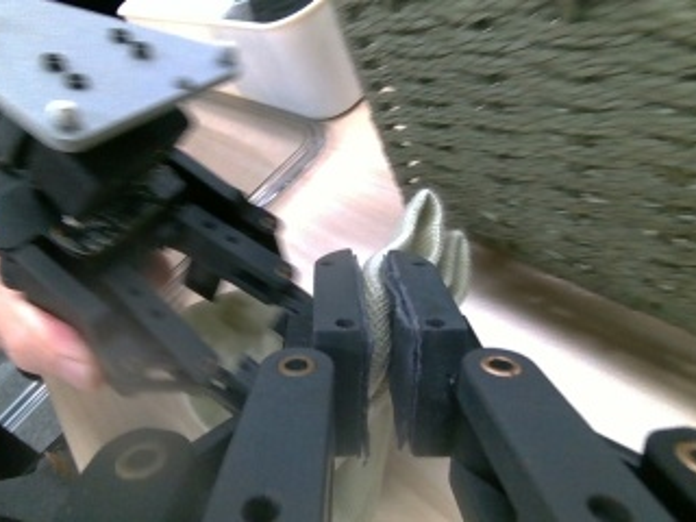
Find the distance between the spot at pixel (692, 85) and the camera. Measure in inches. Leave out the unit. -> 4.2
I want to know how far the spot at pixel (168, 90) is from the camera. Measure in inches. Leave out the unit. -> 4.8
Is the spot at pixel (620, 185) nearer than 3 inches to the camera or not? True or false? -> false
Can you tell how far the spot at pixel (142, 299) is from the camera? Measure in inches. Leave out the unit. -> 5.9
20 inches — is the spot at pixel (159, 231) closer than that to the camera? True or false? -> true
